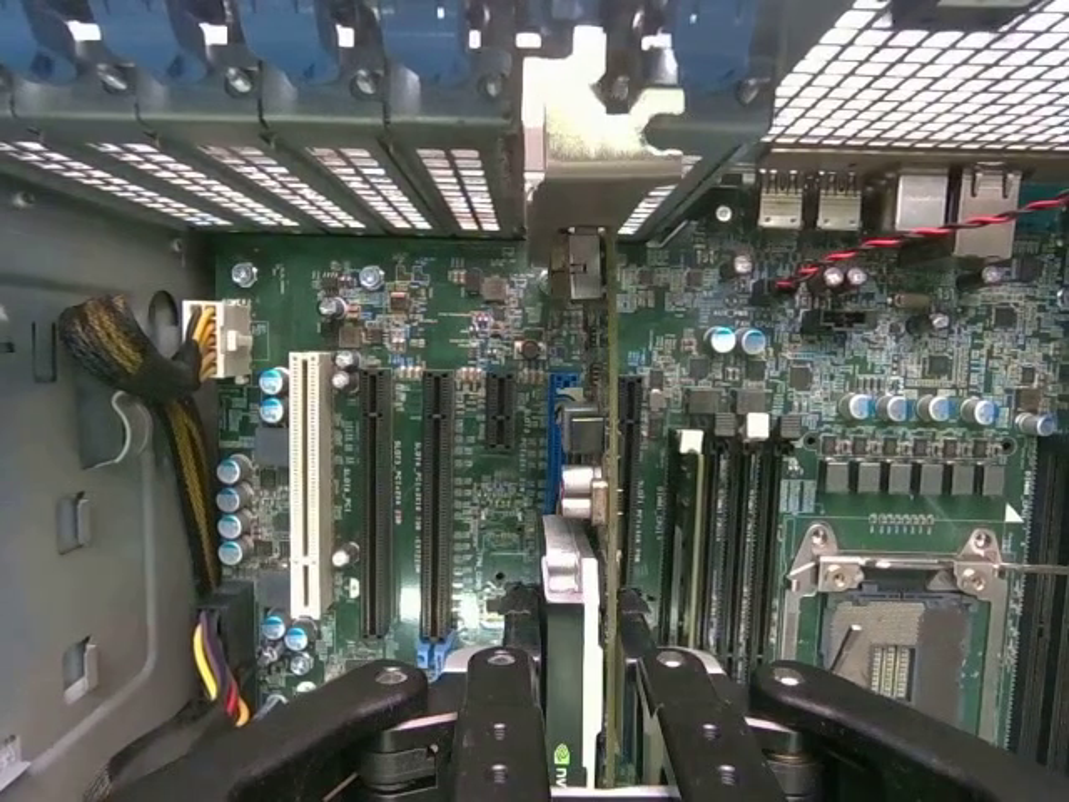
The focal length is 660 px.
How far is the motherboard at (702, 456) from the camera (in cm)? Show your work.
Physical size: about 27.6 cm
Opposite edges: (221, 427), (1035, 477)
Size in the image = sqrt((1035 - 221)^2 + (477 - 427)^2) = 816 px
Distance from the camera = focal length * physical size / size in the image = 660 * 27.6 / 816 = 22.3 cm
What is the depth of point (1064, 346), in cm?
21.6
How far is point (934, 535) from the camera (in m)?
0.22
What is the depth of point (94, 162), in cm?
12.9
